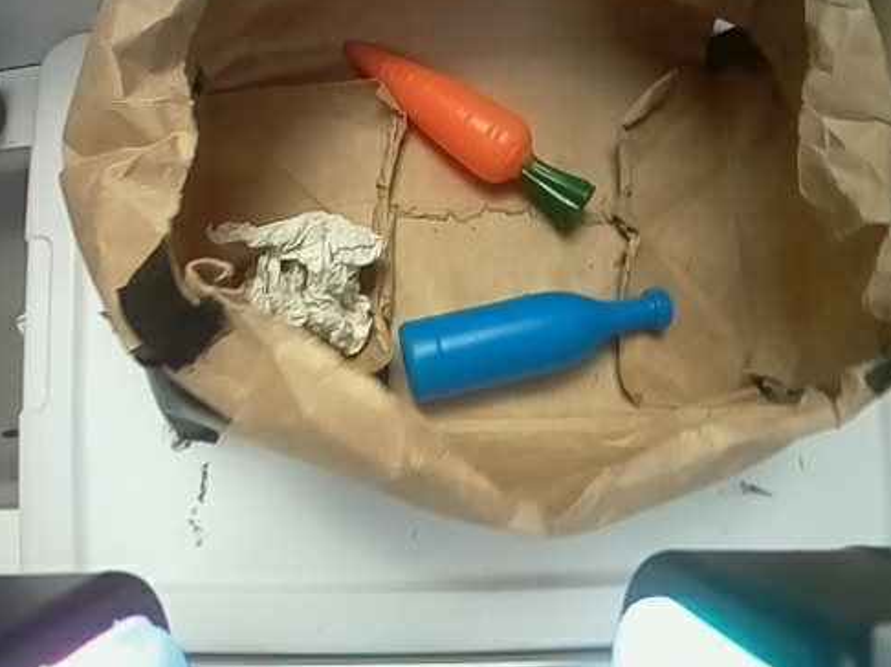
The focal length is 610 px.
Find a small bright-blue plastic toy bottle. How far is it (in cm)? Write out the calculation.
Position in the image: (538, 334)
Endpoints: (406, 364), (671, 305)
Apparent span = sqrt((671 - 406)^2 + (364 - 305)^2) = 271 px
Actual span ≈ 11.0 cm
Distance from the camera = focal length * actual span / apparent span = 610 * 11.0 / 271 = 24.8 cm
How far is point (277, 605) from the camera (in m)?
0.260
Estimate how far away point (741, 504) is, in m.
0.253
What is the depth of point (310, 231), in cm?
23.9
